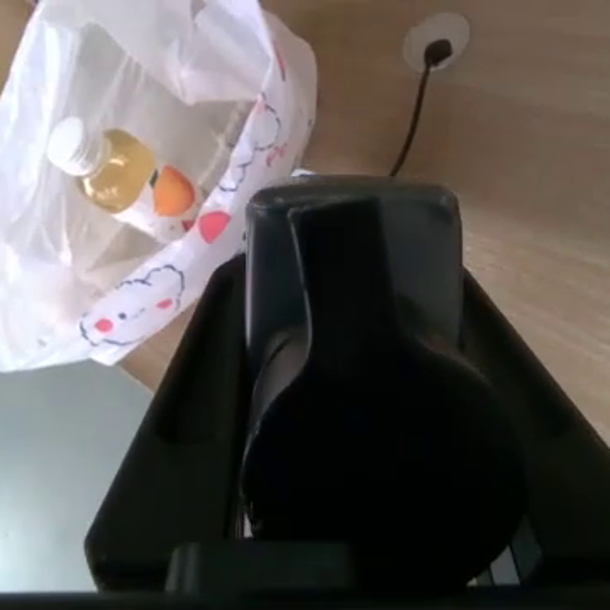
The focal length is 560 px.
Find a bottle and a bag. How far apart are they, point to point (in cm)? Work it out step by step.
Bottle: pixel (141, 192), depth ≈ 41.9 cm
Bag: pixel (83, 287), depth ≈ 50.9 cm
Gap across the image ≈ 10.4 cm
Depth gap = 50.9 − 41.9 = 9.0 cm
Total distance = √(gap across the image² + depth gap²) = √(10.4² + 9.0²) = 13.8 cm
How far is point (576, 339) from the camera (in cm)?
35.2
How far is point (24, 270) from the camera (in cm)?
45.9
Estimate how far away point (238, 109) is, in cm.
51.3
